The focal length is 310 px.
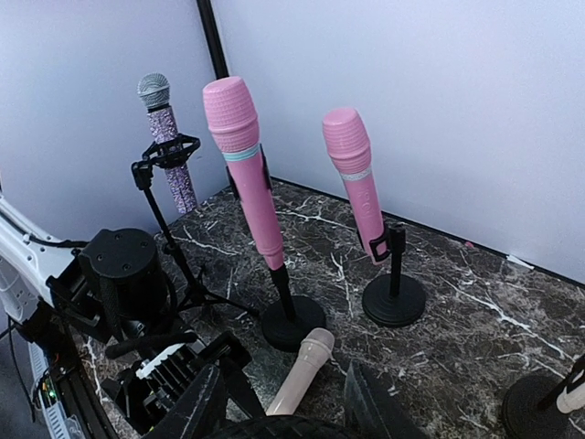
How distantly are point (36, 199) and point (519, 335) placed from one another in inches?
41.14

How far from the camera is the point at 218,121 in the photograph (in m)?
0.249

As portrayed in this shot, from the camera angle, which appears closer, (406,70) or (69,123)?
(406,70)

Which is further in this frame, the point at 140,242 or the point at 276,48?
the point at 276,48

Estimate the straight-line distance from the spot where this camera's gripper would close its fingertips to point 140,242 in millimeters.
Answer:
187

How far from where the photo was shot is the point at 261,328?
0.519m

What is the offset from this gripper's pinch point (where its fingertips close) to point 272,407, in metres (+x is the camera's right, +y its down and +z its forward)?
(-0.015, 0.200, 0.277)

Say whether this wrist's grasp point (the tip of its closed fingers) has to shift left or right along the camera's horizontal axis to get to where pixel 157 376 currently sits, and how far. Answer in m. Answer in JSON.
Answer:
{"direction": "left", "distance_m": 0.073}

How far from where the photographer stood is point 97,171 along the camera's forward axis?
708 millimetres

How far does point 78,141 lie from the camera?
647mm

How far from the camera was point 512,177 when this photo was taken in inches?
18.28

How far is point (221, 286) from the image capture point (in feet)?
2.033

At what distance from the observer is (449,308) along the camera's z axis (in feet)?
1.538

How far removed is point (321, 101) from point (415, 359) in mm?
576

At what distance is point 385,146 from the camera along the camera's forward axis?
2.106 feet

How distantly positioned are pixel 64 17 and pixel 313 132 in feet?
2.293

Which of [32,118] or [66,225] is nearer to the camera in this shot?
[32,118]

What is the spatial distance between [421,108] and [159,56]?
673 millimetres

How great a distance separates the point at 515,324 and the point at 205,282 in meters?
0.604

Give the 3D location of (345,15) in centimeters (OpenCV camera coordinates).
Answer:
(12.1, -40.8, 52.4)

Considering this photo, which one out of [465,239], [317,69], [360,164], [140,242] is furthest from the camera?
[317,69]

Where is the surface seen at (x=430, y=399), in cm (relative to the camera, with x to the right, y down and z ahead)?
(20.4, 24.9, 35.6)

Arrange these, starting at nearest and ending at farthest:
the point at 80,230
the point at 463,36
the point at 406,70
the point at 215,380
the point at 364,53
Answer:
the point at 215,380
the point at 463,36
the point at 406,70
the point at 364,53
the point at 80,230

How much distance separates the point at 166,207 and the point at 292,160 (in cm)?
39.5

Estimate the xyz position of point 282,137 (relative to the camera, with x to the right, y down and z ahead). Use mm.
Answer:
(-3, -232, 861)

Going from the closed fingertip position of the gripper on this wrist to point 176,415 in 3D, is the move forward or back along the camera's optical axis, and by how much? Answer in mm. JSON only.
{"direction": "back", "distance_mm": 23}

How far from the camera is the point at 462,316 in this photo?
449mm
